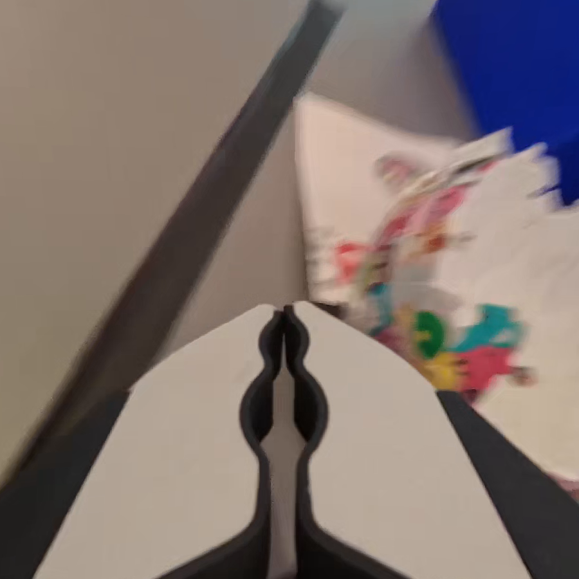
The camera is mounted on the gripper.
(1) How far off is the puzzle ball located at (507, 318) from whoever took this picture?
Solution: 13cm
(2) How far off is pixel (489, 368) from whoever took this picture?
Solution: 13cm
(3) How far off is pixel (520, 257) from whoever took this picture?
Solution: 24cm
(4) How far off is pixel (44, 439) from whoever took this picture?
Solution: 16cm
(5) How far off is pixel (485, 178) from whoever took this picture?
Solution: 16cm
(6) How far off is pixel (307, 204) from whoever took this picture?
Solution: 27cm
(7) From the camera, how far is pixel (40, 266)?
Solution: 19cm
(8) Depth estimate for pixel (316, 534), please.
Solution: 7cm
